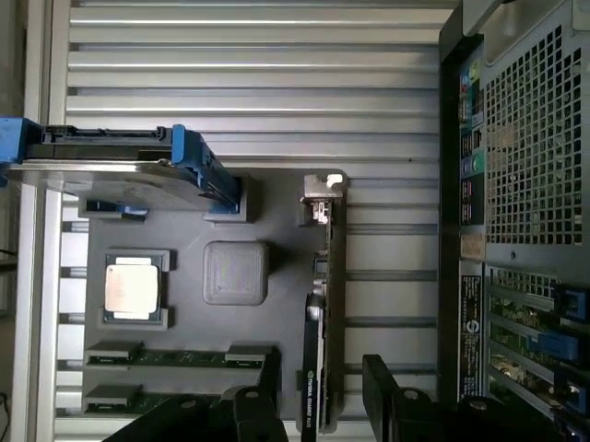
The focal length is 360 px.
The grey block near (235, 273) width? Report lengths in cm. I'd estimate 3.0 centimetres.
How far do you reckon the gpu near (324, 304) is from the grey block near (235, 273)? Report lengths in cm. About 8.4 centimetres, straight-line.
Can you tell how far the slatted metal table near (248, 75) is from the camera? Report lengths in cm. 32.0 centimetres.
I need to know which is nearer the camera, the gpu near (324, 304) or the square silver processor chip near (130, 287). Should be the gpu.
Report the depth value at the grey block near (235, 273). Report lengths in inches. It's roughly 6.5 inches from the lens.
